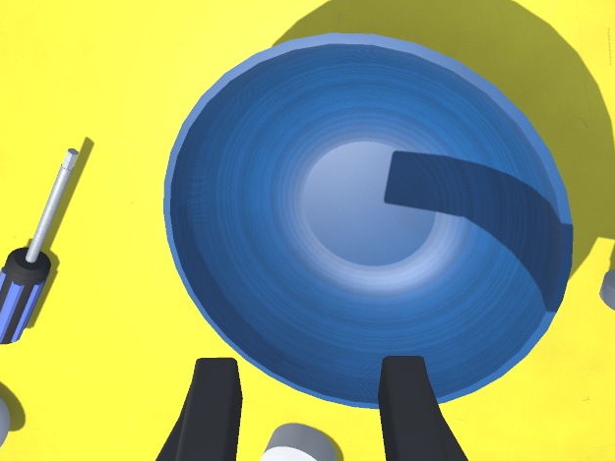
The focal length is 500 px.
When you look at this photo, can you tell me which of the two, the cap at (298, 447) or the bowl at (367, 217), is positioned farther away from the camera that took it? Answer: cap
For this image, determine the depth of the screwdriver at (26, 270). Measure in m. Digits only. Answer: 0.277
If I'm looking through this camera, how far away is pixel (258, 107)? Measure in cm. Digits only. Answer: 19.4
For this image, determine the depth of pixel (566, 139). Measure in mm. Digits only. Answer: 185
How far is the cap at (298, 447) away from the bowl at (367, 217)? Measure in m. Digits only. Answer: 0.142
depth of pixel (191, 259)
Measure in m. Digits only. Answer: 0.211
